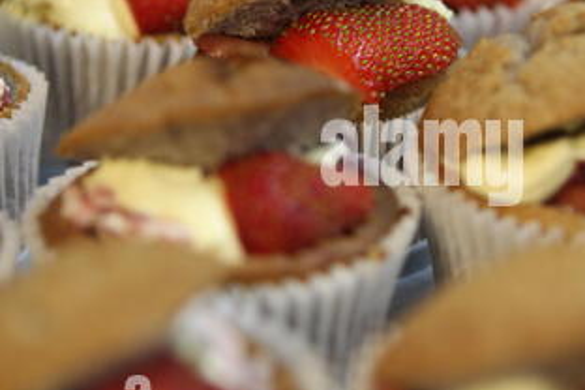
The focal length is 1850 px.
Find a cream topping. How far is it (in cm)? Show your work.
Pixel: (154, 205)
Opposite edges: (70, 188), (233, 222)
Apparent span = √((233 − 70)² + (222 − 188)²) = 167 px
Actual span ≈ 3.0 cm
Depth = focal length × actual span / apparent span = 1850 × 3.0 / 167 = 33.2 cm
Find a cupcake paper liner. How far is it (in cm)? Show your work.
Pixel: (300, 299)
Opposite edges: (23, 231), (387, 306)
Apparent span = √((387 − 23)² + (306 − 231)²) = 372 px
Actual span ≈ 6.9 cm
Depth = focal length × actual span / apparent span = 1850 × 6.9 / 372 = 34.3 cm
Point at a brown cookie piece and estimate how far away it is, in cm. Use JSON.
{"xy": [580, 314], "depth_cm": 26.7}
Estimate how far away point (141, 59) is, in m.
0.460
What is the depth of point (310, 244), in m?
0.340
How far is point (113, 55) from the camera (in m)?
0.459
